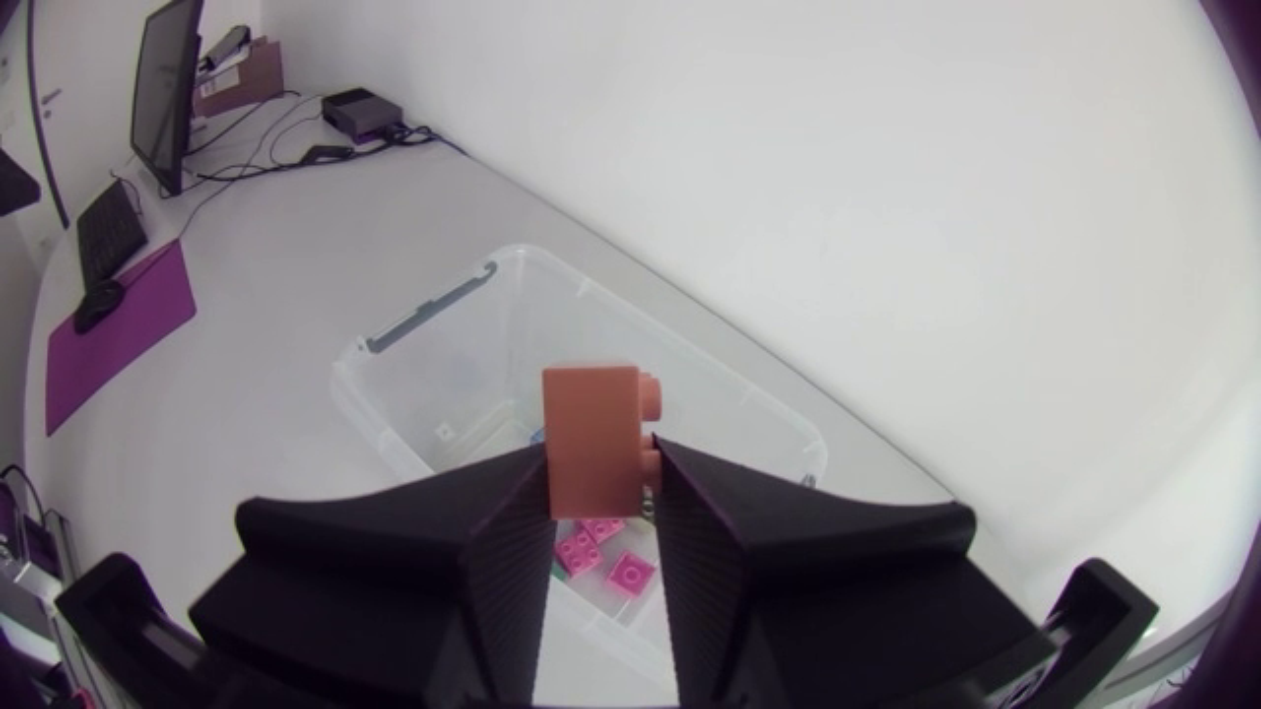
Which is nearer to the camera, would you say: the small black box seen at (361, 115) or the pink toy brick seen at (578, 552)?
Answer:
pink toy brick
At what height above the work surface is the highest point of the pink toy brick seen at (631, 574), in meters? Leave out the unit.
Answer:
0.028
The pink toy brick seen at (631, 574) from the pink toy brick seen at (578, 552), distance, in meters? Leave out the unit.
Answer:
0.048
